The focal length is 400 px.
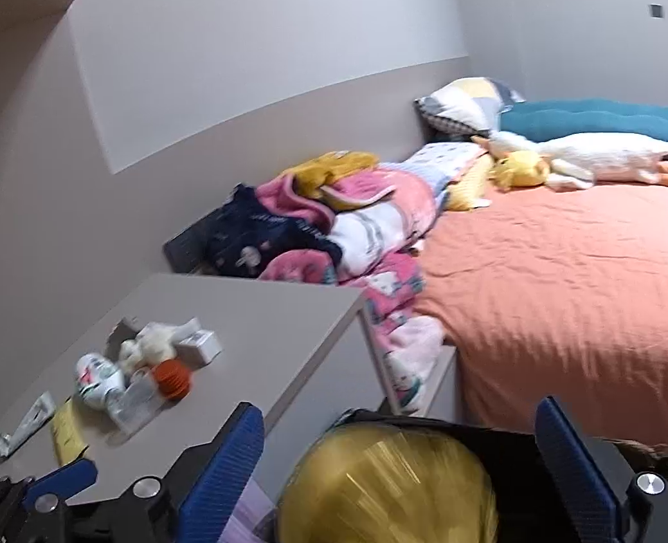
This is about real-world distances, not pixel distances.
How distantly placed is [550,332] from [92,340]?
0.872 metres

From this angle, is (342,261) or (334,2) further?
(334,2)

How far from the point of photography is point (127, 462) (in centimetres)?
32.7

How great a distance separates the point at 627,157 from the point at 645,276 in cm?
67.0

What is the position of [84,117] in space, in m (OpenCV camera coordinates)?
(-0.475, -0.288, 0.587)

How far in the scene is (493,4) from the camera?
2149 mm

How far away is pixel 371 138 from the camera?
56.10 inches

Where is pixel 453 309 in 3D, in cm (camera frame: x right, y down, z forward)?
(26.0, 8.3, 83.3)

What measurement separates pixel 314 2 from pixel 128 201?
0.896 m

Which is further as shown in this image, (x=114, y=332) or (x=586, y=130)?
(x=586, y=130)

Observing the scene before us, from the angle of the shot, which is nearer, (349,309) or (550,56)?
(349,309)

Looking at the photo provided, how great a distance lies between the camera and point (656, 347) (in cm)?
57.5

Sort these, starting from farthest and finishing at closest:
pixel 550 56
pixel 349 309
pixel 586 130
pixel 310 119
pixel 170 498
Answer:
pixel 550 56, pixel 586 130, pixel 310 119, pixel 349 309, pixel 170 498

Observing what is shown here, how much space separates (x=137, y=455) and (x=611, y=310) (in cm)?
87.2

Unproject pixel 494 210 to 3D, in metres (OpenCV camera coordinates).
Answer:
(0.516, -0.208, 1.206)

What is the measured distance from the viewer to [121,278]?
696 millimetres

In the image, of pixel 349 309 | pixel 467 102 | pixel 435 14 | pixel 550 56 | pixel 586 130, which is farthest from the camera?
pixel 550 56

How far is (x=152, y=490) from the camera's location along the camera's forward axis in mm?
74

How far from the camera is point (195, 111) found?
2.623 ft

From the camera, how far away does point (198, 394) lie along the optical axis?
0.391 metres

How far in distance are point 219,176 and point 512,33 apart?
96.06 inches

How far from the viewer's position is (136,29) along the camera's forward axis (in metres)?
0.636

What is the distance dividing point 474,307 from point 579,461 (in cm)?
78.7
